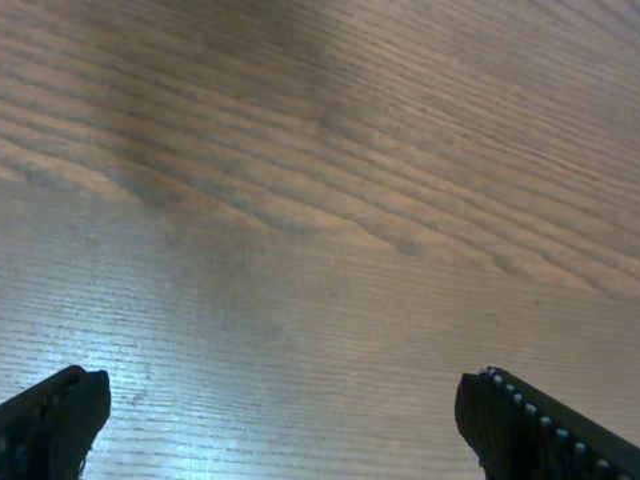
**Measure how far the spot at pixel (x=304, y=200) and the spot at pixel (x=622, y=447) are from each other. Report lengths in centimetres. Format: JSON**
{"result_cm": 21.4}

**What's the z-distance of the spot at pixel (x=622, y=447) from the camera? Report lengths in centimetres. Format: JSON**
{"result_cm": 6.6}

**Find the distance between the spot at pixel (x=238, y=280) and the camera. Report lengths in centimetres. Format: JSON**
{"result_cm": 25.4}

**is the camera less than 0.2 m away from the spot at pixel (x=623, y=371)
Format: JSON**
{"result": false}

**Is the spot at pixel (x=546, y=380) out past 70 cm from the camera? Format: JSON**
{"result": false}

